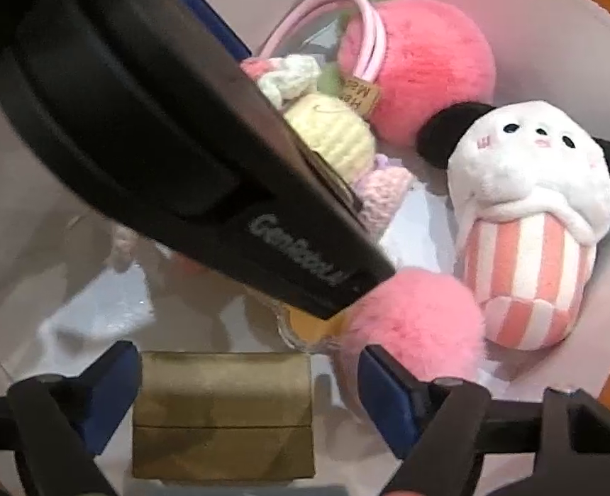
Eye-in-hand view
<question>which is nearer, the spot at 404,94 or the olive-gold folded fabric pouch at 222,414</question>
<answer>The olive-gold folded fabric pouch at 222,414.</answer>
<question>How far does the spot at 605,108 lie from the point of view of this shot?</question>
<answer>About 23.7 centimeters.</answer>
<question>What distance separates the spot at 60,480 from the olive-gold folded fabric pouch at 222,414?</question>
<answer>About 6.4 centimeters.</answer>
<question>Estimate the distance that separates the spot at 404,94 and the spot at 391,377.</question>
<answer>About 16.7 centimeters.</answer>
<question>what is distance of the spot at 546,158 to the camera</question>
<answer>About 20.8 centimeters.</answer>
<question>the spot at 481,249 further from lens than the spot at 60,480
(Y/N)</question>
<answer>Y.</answer>
